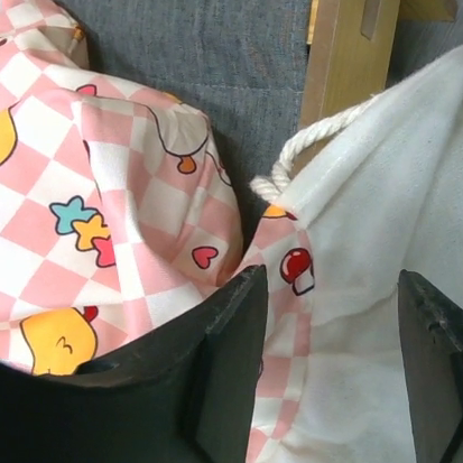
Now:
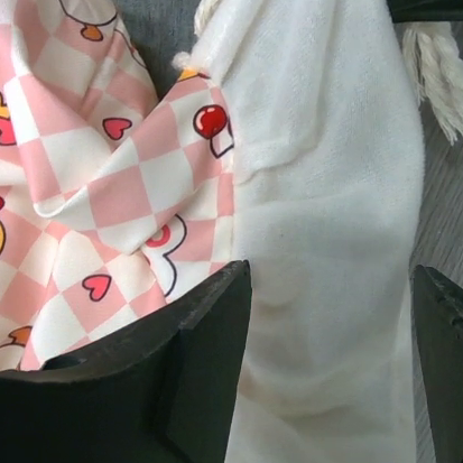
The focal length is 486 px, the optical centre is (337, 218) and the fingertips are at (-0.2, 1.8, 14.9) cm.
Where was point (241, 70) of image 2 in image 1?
[330, 214]
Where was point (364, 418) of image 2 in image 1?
out of view
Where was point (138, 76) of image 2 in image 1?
[224, 199]
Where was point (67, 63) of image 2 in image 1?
[165, 203]
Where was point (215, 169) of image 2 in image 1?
[295, 306]
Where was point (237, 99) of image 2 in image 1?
[322, 242]
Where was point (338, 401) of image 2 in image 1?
out of view
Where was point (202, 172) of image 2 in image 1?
[283, 309]
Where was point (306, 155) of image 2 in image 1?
[383, 304]
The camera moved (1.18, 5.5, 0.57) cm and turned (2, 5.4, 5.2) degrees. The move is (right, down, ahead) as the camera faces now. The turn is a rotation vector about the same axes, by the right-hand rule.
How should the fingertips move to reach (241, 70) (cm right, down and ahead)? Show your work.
Match in image 1: (330, 214)
Lens distortion: small
With the camera's turn undone = (330, 214) rotated by (-2, -5.4, -5.2) degrees = (284, 234)
Parallax in y = 234 - 70 = 164 px
Pixels from centre = 234 - 218 = 16 px
Depth = (focal length * move down - pixels from centre * move ahead) / parallax = (486 * 5.5 - 16 * 0.57) / 164 = (2673 - 9.12) / 164 = 2663.88 / 164 = 16.2 cm
Right of the camera = (x - centre x) * depth / focal length = (241 - 337) * 16.2 / 486 = -3.2 cm
Down from the camera = (y - centre y) * depth / focal length = (70 - 218) * 16.2 / 486 = -4.9 cm
Offset = (right, down, depth) - fingertips = (-3.2, -4.9, 16.2) - (-0.2, 1.8, 14.9) = (-3.0, -6.7, 1.3) cm
Between the fingers? no
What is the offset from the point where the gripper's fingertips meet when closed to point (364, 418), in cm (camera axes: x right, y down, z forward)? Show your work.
Match in image 1: out of view, so can't triangulate
Estimated depth ≈ 16.3 cm
Right of the camera = (x - centre x) * depth / focal length = (364 - 337) * 16.3 / 486 = 0.9 cm
Down from the camera = (y - centre y) * depth / focal length = (418 - 218) * 16.3 / 486 = 6.7 cm
Offset = (right, down, depth) - fingertips = (0.9, 6.7, 16.3) - (-0.2, 1.8, 14.9) = (1.1, 4.9, 1.4) cm
Between the fingers? no
